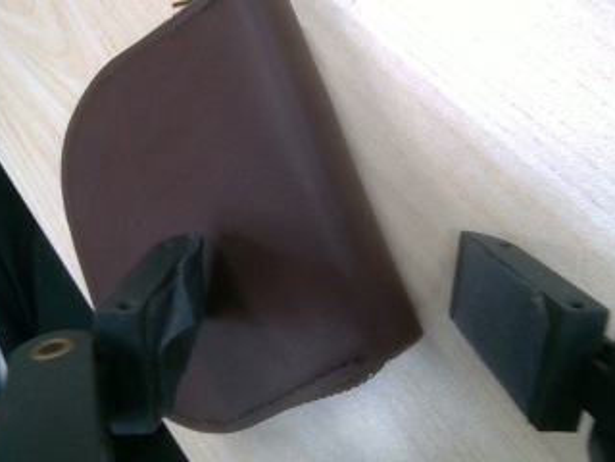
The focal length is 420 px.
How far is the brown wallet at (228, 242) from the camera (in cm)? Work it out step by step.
True span ~ 13.1 cm
Endpoints: (146, 36), (293, 405)
Span in pixels = sqrt((293 - 146)**2 + (405 - 36)**2) = 397 px
Depth = focal length * true span / span in pixels = 420 * 13.1 / 397 = 13.9 cm
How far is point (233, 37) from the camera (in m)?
0.127
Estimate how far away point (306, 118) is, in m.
0.121
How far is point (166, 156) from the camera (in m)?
0.143
